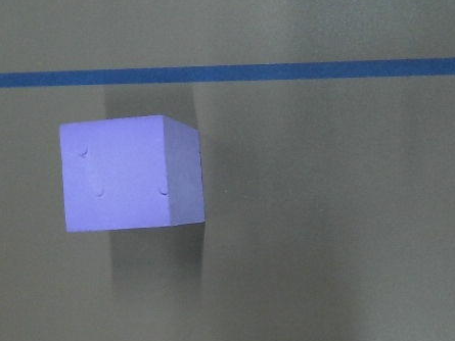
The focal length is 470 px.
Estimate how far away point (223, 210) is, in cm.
31.2
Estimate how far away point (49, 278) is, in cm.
33.3
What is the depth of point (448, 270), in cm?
29.2
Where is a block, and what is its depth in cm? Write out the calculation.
Location: (132, 171)
Opposite edges: (62, 177), (201, 168)
Span in the image = sqrt((201 - 62)^2 + (177 - 168)^2) = 139 px
Physical span: about 8.2 cm
Distance = focal length * physical span / span in the image = 470 * 8.2 / 139 = 27.7 cm
